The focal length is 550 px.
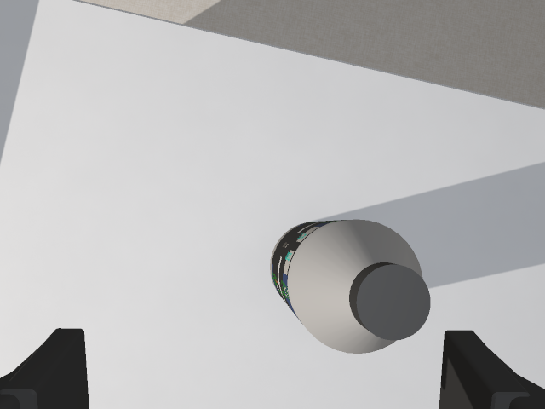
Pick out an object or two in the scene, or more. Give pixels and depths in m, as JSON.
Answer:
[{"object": "bottle", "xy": [337, 283], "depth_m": 0.245}]

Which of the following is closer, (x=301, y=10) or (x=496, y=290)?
(x=496, y=290)

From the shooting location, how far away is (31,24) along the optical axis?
39.8 centimetres

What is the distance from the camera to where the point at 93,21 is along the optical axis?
0.40 meters

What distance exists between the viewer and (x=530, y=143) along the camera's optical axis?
42.8 centimetres

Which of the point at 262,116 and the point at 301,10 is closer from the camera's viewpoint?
the point at 262,116

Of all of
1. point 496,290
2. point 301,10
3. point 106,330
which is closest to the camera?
point 106,330

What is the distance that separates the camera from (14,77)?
1.299 feet

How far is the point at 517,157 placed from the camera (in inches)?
16.78

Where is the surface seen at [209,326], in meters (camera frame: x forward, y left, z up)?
(0.401, 0.046, -0.090)

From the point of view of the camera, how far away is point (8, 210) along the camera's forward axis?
1.285 feet

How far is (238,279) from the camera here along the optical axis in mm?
404

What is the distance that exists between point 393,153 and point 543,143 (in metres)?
0.12

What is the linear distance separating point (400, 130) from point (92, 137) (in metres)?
0.23

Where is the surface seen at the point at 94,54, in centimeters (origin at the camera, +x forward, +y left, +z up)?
(40.2, 13.1, 11.1)

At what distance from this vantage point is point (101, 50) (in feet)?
1.32

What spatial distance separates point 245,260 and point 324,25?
0.97m

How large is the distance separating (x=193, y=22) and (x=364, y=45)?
0.39m
